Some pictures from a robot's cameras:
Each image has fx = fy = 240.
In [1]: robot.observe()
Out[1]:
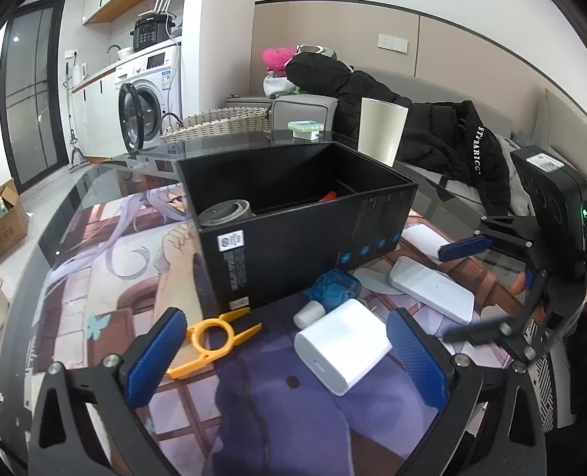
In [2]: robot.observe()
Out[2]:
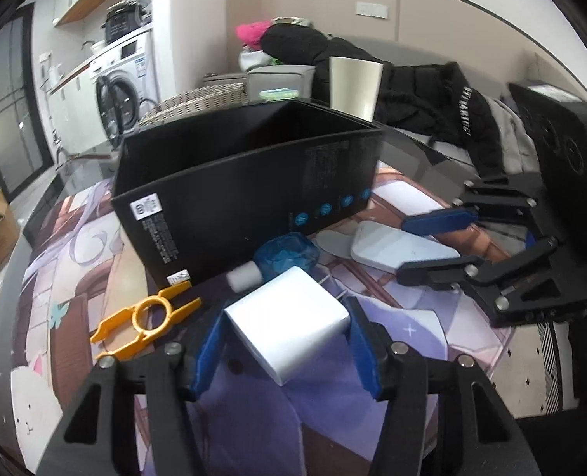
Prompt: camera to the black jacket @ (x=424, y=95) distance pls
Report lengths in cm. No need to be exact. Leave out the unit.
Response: 65

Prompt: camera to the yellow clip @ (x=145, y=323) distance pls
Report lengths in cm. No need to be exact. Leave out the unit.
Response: 11

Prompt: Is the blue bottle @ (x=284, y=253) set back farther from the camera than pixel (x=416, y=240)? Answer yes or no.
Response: No.

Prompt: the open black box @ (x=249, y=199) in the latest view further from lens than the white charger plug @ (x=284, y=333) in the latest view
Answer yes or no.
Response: Yes.

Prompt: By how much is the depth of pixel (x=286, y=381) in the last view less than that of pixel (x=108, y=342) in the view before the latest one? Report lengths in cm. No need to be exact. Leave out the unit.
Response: 3

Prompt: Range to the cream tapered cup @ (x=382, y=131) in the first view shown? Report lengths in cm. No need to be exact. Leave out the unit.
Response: 35

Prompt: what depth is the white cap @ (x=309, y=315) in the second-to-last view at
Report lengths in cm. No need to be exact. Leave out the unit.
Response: 14

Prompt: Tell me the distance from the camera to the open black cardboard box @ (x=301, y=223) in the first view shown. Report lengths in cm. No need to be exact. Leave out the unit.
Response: 13

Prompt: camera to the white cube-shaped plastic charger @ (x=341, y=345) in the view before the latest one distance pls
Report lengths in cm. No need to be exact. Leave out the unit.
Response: 11

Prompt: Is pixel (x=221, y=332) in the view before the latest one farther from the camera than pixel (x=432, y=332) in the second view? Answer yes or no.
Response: Yes.

